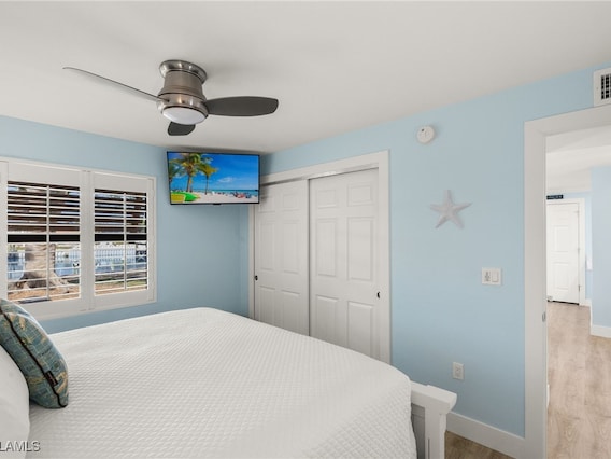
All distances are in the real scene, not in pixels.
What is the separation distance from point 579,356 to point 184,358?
4.23m

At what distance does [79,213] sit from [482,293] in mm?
3299

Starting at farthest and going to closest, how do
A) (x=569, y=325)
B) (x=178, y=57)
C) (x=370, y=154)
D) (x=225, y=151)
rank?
(x=569, y=325) → (x=225, y=151) → (x=370, y=154) → (x=178, y=57)

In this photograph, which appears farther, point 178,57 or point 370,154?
point 370,154

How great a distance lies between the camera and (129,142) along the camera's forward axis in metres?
3.08

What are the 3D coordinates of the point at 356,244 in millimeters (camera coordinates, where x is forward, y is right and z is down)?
(2916, 472, 133)

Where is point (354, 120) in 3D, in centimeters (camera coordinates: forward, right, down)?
(259, 40, -89)

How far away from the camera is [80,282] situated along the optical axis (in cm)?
282

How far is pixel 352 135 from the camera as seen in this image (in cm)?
287

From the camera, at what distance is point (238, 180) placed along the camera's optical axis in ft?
11.2

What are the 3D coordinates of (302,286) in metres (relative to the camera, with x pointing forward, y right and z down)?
(3.35, -0.03, 0.60)

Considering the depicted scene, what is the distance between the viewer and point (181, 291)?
342 centimetres

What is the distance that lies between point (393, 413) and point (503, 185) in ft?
5.22

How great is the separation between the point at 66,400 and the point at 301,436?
0.86 metres

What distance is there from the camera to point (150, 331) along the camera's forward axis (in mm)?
1947

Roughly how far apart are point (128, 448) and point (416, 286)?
2060 millimetres

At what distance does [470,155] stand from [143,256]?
119 inches

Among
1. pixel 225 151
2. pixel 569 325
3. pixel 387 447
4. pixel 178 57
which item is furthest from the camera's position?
pixel 569 325

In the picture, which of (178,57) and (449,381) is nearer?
(178,57)

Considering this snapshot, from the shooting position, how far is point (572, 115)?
70.9 inches

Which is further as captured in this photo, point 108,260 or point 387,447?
point 108,260

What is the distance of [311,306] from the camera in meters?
3.30

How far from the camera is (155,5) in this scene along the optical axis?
128cm
